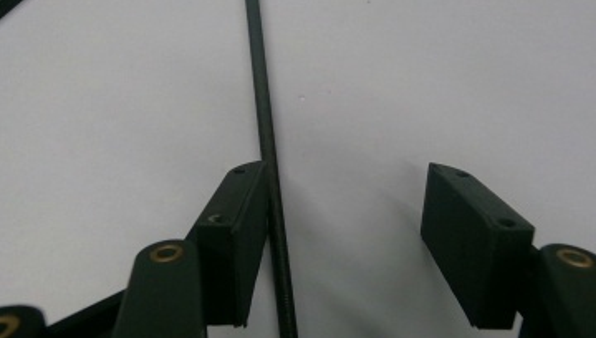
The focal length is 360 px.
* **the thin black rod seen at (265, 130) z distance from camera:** 12.5 centimeters
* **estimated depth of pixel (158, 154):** 12.3 centimeters
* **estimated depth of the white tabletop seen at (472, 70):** 13.4 centimeters
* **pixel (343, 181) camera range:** 12.0 centimeters
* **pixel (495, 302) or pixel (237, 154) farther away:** pixel (237, 154)
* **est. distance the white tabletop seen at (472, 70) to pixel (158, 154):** 11.9 centimeters
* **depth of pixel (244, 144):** 12.4 centimeters
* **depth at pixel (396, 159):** 12.2 centimeters
